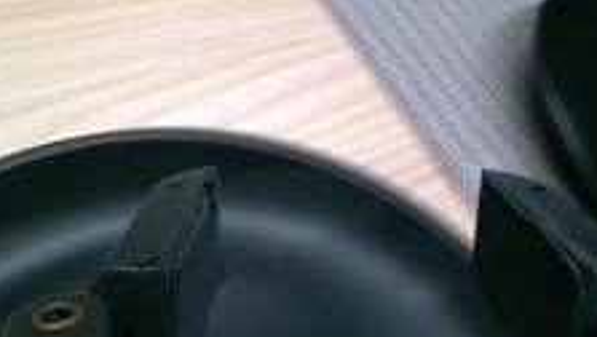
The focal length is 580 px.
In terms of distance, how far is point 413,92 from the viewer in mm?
265

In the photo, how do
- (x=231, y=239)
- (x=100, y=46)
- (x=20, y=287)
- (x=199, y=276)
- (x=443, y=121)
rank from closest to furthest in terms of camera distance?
1. (x=199, y=276)
2. (x=20, y=287)
3. (x=231, y=239)
4. (x=100, y=46)
5. (x=443, y=121)

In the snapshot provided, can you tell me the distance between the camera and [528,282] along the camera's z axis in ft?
0.268

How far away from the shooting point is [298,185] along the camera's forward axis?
0.179 metres

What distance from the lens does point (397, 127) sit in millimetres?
250

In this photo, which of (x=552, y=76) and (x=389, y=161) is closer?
(x=389, y=161)

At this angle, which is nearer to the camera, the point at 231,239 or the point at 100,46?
the point at 231,239

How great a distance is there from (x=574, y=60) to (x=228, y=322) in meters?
0.237

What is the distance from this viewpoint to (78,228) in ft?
0.519

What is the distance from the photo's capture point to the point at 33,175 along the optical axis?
150mm

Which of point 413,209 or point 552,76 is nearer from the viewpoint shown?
point 413,209

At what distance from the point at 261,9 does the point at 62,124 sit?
0.353ft

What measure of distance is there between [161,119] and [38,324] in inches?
6.14

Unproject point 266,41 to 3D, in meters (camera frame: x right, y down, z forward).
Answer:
(-0.014, -0.056, 0.257)

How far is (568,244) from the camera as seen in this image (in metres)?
0.073

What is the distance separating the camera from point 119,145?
16.1cm

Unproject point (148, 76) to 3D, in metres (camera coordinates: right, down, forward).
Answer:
(-0.058, -0.036, 0.227)

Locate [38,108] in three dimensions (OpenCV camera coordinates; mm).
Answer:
(-92, -21, 205)

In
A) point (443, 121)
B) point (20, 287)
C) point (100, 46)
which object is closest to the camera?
point (20, 287)

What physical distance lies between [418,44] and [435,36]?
1.3 cm

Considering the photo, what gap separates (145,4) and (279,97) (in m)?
0.071

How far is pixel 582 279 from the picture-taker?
0.225 feet

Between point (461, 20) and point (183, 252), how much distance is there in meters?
0.267
